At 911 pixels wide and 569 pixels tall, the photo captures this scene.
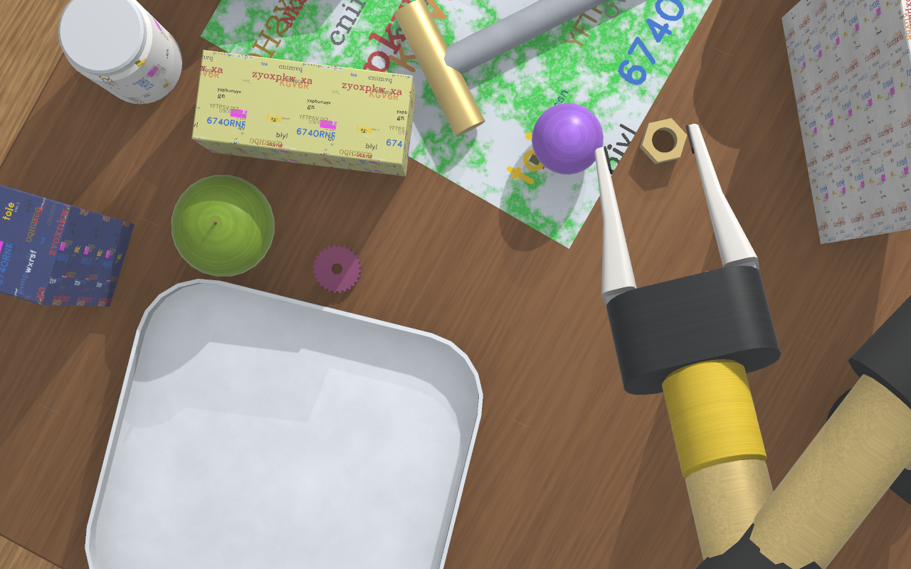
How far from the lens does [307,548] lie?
48.03 inches

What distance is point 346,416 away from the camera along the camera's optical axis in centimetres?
122.2

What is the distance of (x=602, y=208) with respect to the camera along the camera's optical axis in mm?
959

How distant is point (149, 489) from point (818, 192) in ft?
1.929

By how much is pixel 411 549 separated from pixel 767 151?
433mm

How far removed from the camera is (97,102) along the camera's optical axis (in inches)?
48.43

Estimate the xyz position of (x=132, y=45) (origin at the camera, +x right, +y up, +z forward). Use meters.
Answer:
(-0.232, 0.171, 1.085)

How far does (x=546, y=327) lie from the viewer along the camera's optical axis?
4.024ft

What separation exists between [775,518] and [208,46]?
63.2cm

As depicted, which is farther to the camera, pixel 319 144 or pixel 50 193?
pixel 50 193

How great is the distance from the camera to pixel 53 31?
7.090 ft

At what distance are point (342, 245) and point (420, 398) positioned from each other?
5.49 inches

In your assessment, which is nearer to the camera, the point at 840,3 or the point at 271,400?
the point at 840,3

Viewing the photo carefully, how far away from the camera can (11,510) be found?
1224 millimetres

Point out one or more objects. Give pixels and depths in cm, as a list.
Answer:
- box (58,251): 102.7 cm
- ball (566,138): 117.2 cm

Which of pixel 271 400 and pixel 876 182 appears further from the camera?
pixel 271 400

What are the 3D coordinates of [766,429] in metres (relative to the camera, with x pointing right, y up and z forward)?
(0.252, -0.117, 1.225)

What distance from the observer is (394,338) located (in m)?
1.223
